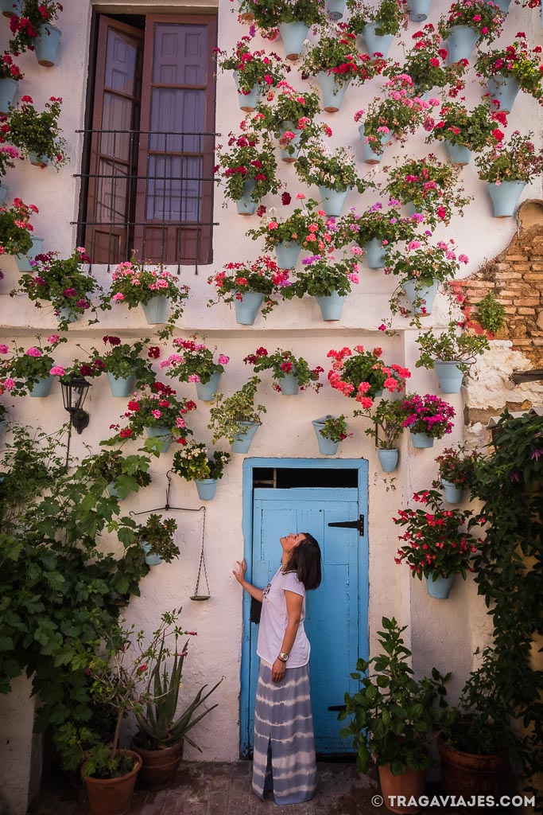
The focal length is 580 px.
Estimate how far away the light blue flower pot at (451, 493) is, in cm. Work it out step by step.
Opposite edges: (441, 479), (460, 503)
Actual size: about 23.3 cm
Apparent size = sqrt((460 - 441)^2 + (503 - 479)^2) = 31 px
Distance = focal length * actual size / apparent size = 580 * 23.3 / 31 = 435.9 cm
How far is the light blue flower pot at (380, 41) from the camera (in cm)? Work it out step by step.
Opposite edges: (374, 23), (374, 56)
Actual size: about 28.6 cm
Apparent size = 56 - 23 = 33 px
Distance = focal length * actual size / apparent size = 580 * 28.6 / 33 = 502.7 cm
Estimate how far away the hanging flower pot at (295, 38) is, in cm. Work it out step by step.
Opposite edges: (293, 22), (293, 60)
Actual size: about 32.5 cm
Apparent size = 60 - 22 = 38 px
Distance = focal length * actual size / apparent size = 580 * 32.5 / 38 = 496.1 cm
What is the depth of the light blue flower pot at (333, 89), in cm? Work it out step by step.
Opposite edges: (331, 73), (331, 113)
Actual size: about 33.8 cm
Apparent size = 113 - 73 = 40 px
Distance = focal length * actual size / apparent size = 580 * 33.8 / 40 = 490.1 cm
